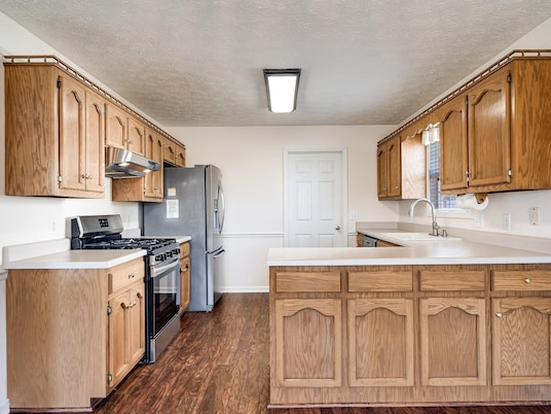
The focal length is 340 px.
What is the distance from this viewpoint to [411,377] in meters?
2.07

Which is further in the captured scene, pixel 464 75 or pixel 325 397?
pixel 464 75

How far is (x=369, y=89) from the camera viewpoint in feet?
10.9

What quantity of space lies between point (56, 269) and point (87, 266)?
0.63 ft

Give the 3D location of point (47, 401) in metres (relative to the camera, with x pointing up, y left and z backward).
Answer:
(-1.16, 1.36, -2.08)

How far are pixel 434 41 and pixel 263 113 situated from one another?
2184mm

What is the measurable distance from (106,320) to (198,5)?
1933mm

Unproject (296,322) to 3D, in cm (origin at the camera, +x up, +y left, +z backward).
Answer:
(-70, -13, -208)

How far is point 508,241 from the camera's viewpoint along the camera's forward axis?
2444mm

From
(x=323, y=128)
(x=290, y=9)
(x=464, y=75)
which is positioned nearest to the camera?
(x=290, y=9)

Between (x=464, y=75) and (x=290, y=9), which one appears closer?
(x=290, y=9)

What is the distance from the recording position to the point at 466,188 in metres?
2.55

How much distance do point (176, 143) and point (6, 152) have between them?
2.31 m

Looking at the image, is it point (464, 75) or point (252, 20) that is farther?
point (464, 75)

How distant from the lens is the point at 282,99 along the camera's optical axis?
3.33 metres

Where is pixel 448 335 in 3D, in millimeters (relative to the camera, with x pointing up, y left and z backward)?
(-770, -1043, -2066)

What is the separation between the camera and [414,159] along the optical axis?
3.84 m

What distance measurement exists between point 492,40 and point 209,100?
255 cm

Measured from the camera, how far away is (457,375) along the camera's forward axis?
6.79 ft

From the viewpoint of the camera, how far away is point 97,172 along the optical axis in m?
2.53

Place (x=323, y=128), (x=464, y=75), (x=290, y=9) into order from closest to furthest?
1. (x=290, y=9)
2. (x=464, y=75)
3. (x=323, y=128)

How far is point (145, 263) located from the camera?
2.67 metres

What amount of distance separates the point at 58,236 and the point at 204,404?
1578mm
